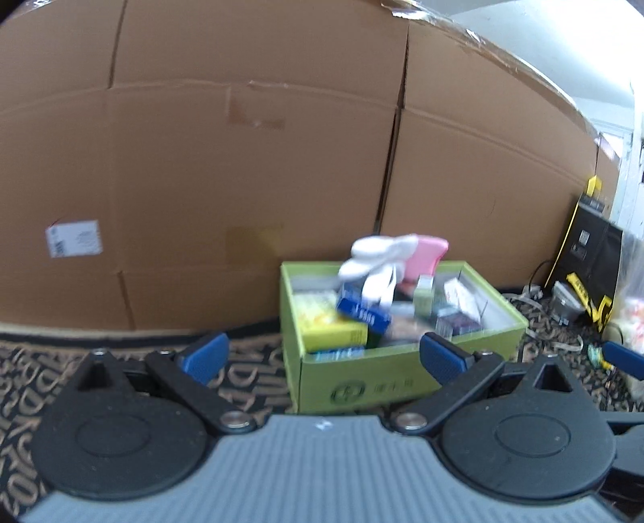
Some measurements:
The actual distance between the surface at (442,204) and the surface at (540,283) is close to 444 millimeters.
The distance from the camera to the surface at (182,186) is 289 millimeters.
The distance between the lens and the surface at (540,283) is 613 millimeters.
The estimated distance from the surface at (81,333) to the surface at (182,186) is 253 millimeters.
Along the camera's viewing axis, the surface at (118,369) is 74 millimeters out.
The surface at (213,141) appears at a camera distance of 280 millimeters.
